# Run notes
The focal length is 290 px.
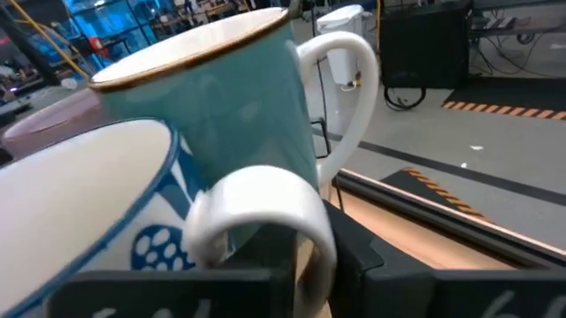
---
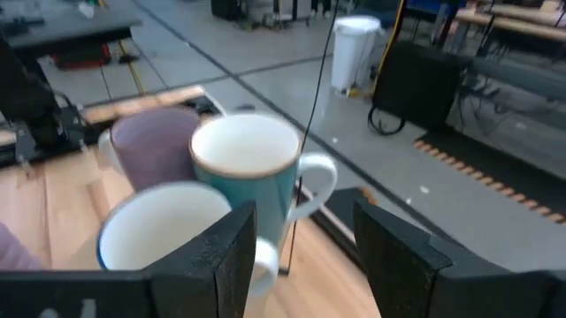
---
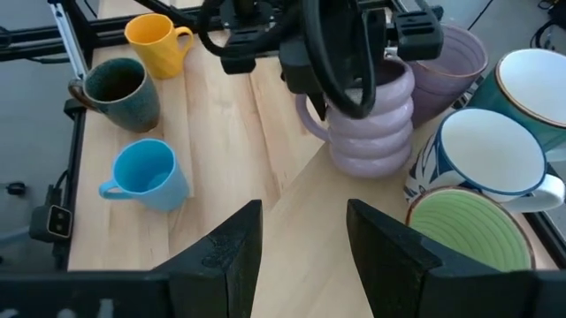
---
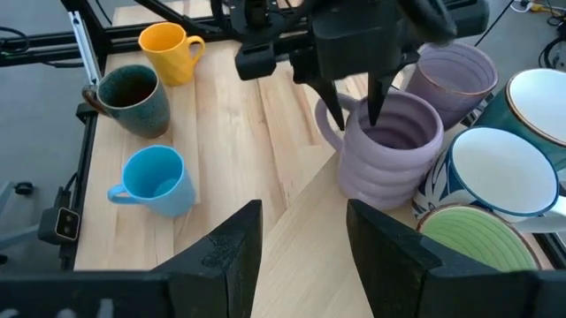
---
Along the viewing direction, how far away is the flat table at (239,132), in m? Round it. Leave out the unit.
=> 0.6
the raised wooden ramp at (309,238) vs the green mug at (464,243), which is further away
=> raised wooden ramp
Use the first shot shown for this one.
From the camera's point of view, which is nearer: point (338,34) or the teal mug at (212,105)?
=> teal mug at (212,105)
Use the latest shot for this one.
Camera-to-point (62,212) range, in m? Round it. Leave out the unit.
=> 0.4
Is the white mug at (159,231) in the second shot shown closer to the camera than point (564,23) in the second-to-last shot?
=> Yes.
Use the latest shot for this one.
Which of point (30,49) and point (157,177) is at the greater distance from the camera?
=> point (30,49)
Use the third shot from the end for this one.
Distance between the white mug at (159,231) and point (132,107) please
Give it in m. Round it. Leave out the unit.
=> 0.7
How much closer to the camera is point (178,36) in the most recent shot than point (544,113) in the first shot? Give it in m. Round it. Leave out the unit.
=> 1.0
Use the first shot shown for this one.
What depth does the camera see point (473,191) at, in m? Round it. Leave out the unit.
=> 1.3
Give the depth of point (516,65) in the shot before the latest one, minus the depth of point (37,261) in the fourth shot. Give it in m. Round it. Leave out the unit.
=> -0.9
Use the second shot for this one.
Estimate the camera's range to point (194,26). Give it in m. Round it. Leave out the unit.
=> 4.4
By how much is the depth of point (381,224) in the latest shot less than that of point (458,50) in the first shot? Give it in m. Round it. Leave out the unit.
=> 1.9
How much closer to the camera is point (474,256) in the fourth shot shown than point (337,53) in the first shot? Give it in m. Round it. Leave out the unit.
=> 2.4
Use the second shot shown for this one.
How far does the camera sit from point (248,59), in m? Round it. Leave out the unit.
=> 3.5
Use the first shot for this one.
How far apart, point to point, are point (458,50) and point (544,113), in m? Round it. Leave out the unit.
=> 0.7
